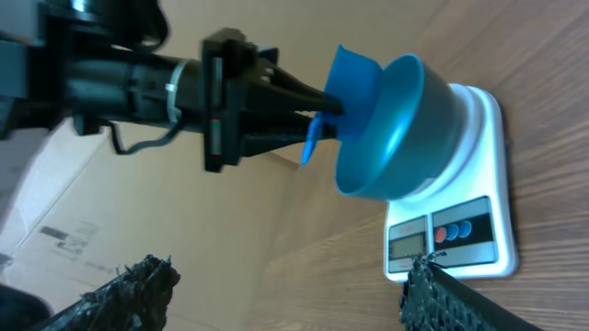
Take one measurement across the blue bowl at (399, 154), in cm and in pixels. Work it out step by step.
Real size ≈ 13.4 cm
Edge pixels: (368, 197), (439, 77)
Size in pixels = √((439 − 368)² + (197 − 77)²) = 139 px
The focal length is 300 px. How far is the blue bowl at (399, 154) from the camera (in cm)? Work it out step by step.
Depth = focal length × real size ÷ size in pixels = 300 × 13.4 ÷ 139 = 28.9 cm
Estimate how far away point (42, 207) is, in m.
0.806
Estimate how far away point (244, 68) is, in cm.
21.2
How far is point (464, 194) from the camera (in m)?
0.272
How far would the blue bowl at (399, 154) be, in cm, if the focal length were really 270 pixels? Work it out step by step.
Depth = focal length × real size ÷ size in pixels = 270 × 13.4 ÷ 139 = 26.0 cm
